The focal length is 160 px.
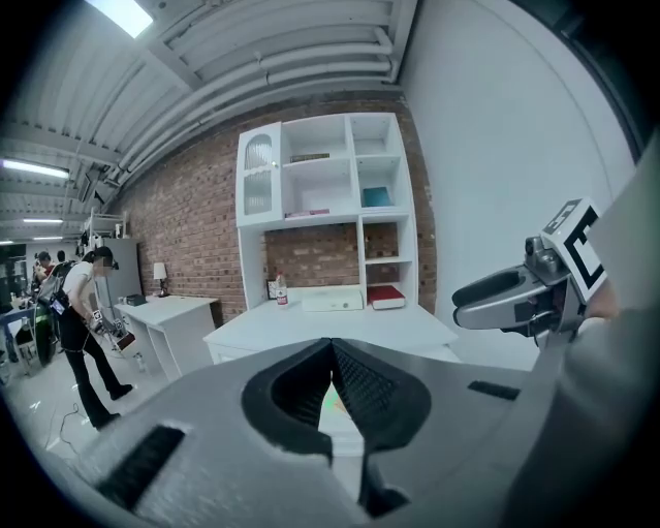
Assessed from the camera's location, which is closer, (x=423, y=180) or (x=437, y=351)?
(x=437, y=351)

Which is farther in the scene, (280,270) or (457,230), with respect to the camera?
(280,270)

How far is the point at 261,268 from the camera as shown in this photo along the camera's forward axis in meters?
1.08

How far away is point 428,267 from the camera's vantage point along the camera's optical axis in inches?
42.38

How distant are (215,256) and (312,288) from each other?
952mm

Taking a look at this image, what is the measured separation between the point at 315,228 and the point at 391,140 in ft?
2.61

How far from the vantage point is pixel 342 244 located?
43.46 inches

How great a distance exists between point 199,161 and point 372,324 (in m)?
2.07

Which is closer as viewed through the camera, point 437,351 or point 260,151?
point 437,351

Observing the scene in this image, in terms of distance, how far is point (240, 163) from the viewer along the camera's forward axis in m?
0.79

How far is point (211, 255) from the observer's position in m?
1.22

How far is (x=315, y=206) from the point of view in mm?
1030

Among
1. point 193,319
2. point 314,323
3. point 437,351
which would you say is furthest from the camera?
point 193,319

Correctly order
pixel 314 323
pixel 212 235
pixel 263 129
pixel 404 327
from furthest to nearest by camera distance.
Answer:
pixel 212 235
pixel 263 129
pixel 314 323
pixel 404 327

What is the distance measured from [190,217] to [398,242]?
1904mm

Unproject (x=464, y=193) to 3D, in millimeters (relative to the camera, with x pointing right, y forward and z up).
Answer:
(790, 702, 410)

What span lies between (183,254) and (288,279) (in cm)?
121.6

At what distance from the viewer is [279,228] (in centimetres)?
110.0

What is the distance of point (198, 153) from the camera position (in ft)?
3.72

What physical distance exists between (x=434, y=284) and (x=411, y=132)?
1274 mm

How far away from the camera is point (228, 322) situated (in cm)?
70.4

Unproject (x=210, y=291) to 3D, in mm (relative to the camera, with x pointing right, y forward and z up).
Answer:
(-1136, 1255, -269)

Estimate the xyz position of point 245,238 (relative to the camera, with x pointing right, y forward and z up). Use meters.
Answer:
(-0.527, 0.892, 0.160)
